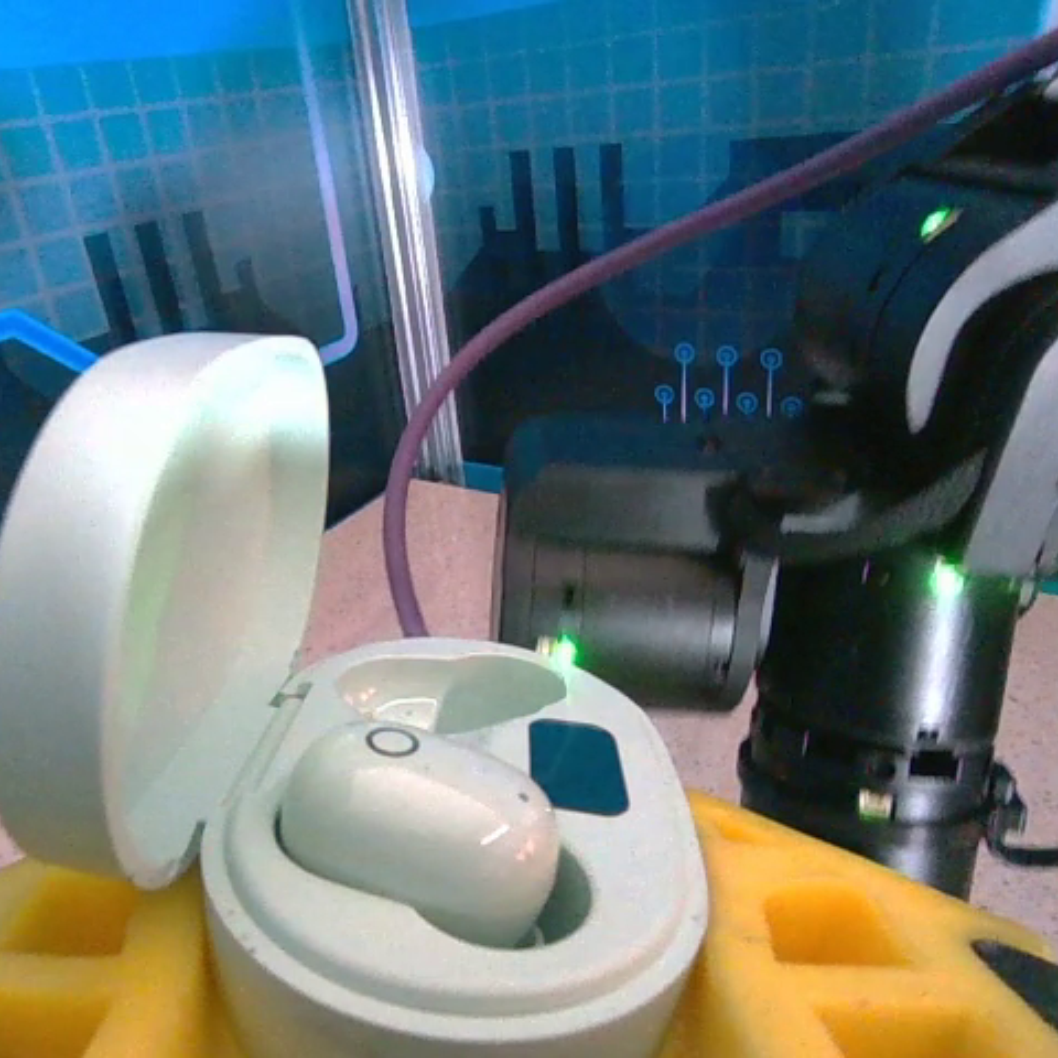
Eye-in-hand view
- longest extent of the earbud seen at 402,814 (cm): 2
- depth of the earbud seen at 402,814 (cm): 6
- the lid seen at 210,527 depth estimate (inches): 3
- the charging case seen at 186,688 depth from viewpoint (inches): 3
